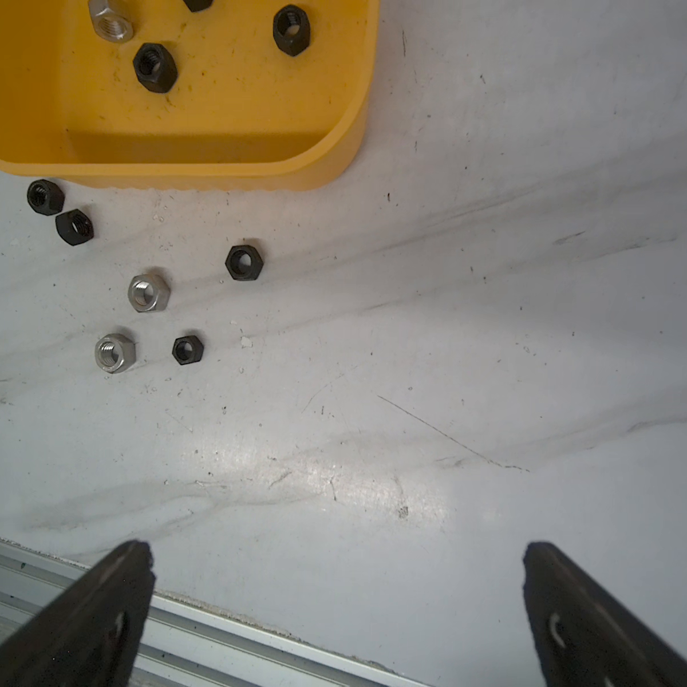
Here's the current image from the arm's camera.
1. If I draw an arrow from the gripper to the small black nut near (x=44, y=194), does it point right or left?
Left.
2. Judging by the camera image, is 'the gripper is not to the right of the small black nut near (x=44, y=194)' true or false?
False.
